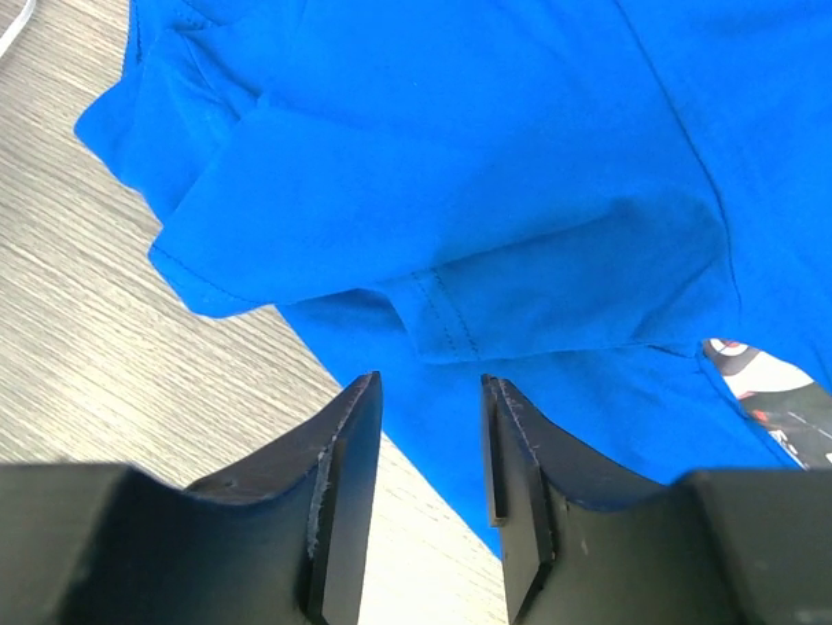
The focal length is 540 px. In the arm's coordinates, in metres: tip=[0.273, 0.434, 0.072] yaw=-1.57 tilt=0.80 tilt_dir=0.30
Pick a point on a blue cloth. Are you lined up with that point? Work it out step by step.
Blue cloth: pixel (547, 192)
Spot straight below the gripper: (468, 366)
Offset right in the picture ≈ 0.028 m
Offset up in the picture ≈ 0.056 m
Picture right, in the arm's axes = (cos(yaw), sin(yaw)) = (cos(-1.57), sin(-1.57)) = (0.001, -1.000)
Picture up, in the arm's axes = (-sin(yaw), cos(yaw)) = (1.000, 0.001)
Move = offset right * picture right + offset up * picture up = 0.028 * (0.001, -1.000) + 0.056 * (1.000, 0.001) = (0.056, -0.028) m
Goal = tip + move = (0.273, 0.434) + (0.056, -0.028) = (0.329, 0.406) m
Distance to move = sqrt(0.056^2 + (-0.028)^2) = 0.063 m
Lined up (within 0.02 m)? 0.063 >= 0.02, so no
